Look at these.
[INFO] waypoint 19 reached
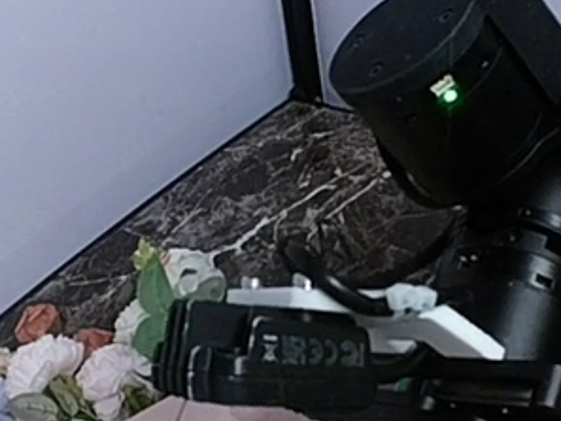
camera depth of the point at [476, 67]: 177 millimeters
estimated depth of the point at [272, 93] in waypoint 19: 920 millimeters
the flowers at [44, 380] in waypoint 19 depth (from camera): 443 millimeters
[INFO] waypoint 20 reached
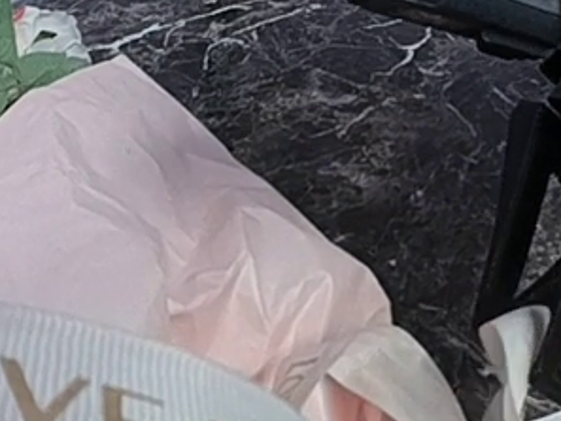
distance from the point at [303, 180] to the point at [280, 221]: 137 millimeters
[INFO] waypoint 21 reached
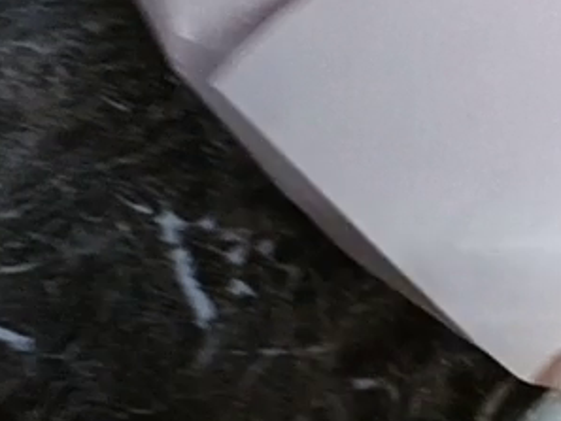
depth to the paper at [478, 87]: 141 millimeters
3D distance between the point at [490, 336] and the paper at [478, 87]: 60 millimeters
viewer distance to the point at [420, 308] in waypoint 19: 169 millimeters
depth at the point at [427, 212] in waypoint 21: 140 millimeters
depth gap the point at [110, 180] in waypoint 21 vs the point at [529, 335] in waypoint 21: 56 millimeters
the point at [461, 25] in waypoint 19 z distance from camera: 173 millimeters
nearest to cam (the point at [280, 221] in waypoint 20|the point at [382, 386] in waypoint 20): the point at [382, 386] in waypoint 20
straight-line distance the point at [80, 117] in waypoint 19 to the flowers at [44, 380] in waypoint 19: 330 millimeters
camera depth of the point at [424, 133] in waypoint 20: 399 millimeters
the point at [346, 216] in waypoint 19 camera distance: 660 millimeters
